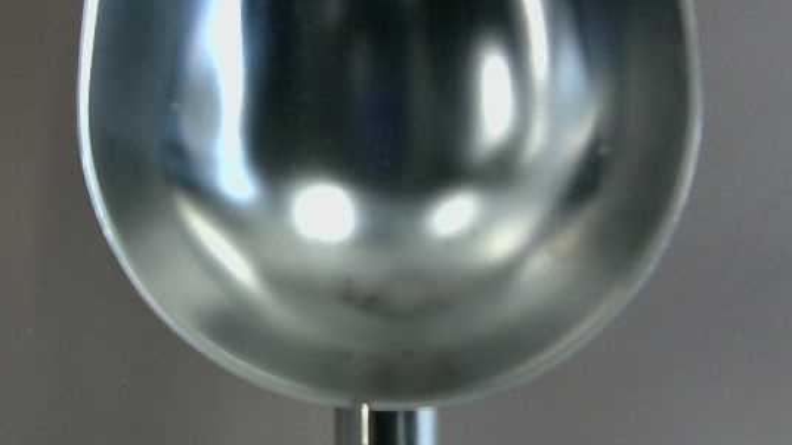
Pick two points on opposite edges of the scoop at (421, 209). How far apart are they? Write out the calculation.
Real size ~ 12.2 cm
Endpoints: (96, 209), (680, 209)
Apparent size = 680 - 96 = 584 px
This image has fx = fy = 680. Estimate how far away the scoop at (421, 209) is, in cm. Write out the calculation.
Depth = focal length * real size / apparent size = 680 * 12.2 / 584 = 14.2 cm
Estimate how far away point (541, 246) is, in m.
0.151
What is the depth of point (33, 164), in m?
0.321
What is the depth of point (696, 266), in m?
0.377
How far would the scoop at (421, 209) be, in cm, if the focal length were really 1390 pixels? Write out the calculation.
Depth = focal length * real size / apparent size = 1390 * 12.2 / 584 = 29.0 cm
